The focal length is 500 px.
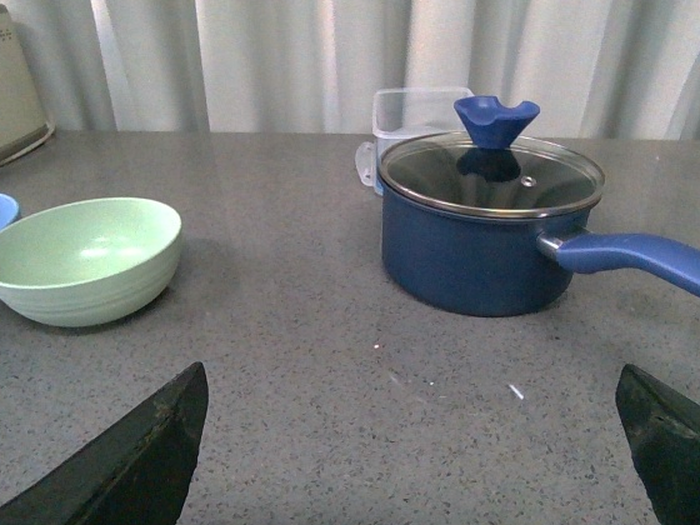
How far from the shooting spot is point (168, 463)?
0.08m

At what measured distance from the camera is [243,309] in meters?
0.38

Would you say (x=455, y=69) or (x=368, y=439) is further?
(x=455, y=69)

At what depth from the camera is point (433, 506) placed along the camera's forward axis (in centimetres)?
24.1

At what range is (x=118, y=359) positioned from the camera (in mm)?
337

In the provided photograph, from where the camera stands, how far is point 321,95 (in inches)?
29.71

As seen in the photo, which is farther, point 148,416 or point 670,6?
point 670,6

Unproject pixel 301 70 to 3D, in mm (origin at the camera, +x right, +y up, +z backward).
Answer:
(-71, 285, -742)

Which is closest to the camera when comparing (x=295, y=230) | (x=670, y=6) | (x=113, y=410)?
(x=113, y=410)

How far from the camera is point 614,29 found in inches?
26.53

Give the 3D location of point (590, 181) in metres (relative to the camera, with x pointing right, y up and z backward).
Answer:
(0.173, 0.058, -0.353)

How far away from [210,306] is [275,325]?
58mm

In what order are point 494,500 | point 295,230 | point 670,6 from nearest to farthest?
point 494,500 → point 295,230 → point 670,6

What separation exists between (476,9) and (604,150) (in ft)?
0.87

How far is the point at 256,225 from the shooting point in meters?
0.51

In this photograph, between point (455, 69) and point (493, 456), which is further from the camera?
point (455, 69)

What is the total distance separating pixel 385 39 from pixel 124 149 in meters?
0.40

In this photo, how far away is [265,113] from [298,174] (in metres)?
0.21

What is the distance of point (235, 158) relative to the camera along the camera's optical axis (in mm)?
682

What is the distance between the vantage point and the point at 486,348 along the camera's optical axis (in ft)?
1.12

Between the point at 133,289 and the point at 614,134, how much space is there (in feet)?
2.45

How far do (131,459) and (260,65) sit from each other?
74.8 centimetres

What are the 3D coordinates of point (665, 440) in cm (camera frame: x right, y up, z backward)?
(5.5, -3.1, -8.4)
